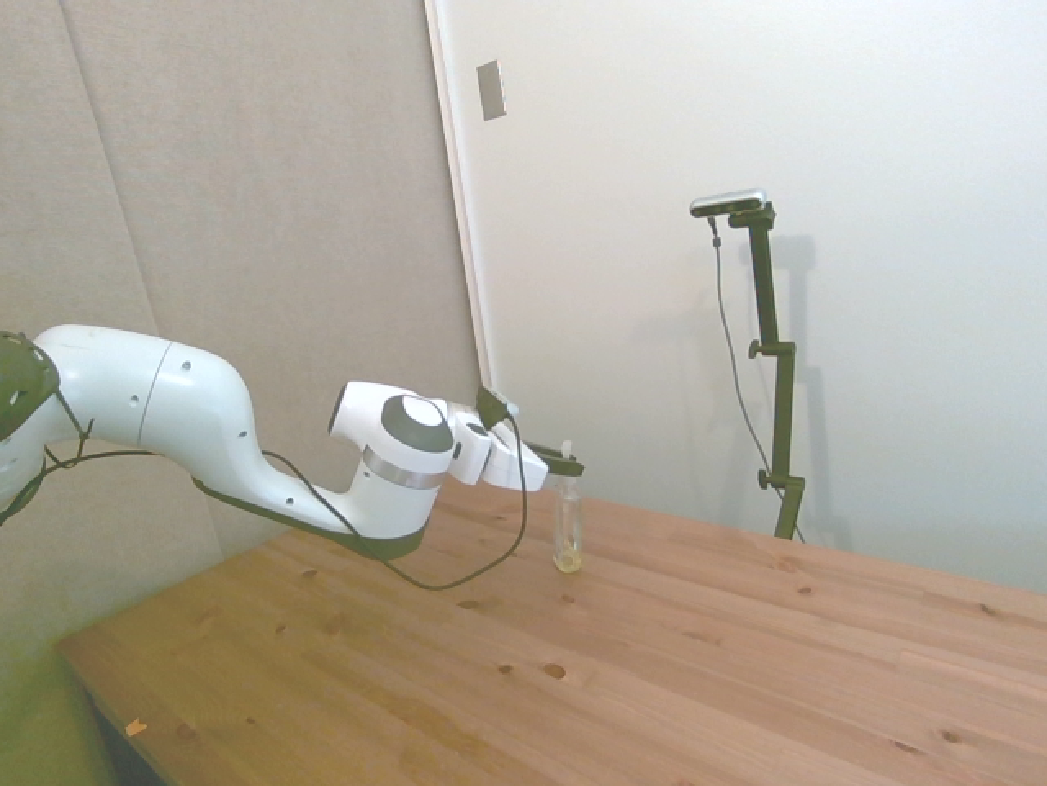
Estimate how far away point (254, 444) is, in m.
0.555
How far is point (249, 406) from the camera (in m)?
0.537
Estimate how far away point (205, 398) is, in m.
0.522
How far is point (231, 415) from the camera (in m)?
0.539
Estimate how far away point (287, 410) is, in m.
0.559
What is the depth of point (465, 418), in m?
0.805
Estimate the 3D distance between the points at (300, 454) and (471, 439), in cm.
24.1
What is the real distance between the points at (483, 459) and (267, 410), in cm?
28.7
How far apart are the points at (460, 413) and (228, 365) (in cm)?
27.1
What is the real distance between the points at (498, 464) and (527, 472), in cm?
3.8
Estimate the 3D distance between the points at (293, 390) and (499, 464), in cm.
28.7
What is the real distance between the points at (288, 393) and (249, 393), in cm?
3.5
